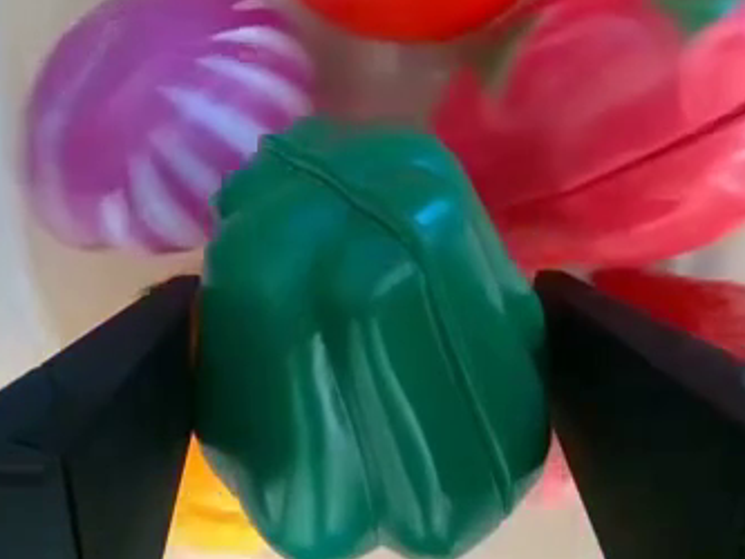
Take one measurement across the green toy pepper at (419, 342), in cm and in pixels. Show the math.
Physical span: about 4.3 cm
Endpoints: (197, 342), (542, 342)
Span in the image = 542 - 197 = 345 px
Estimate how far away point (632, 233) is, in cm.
10.9
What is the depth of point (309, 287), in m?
0.085
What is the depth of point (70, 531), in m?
0.060
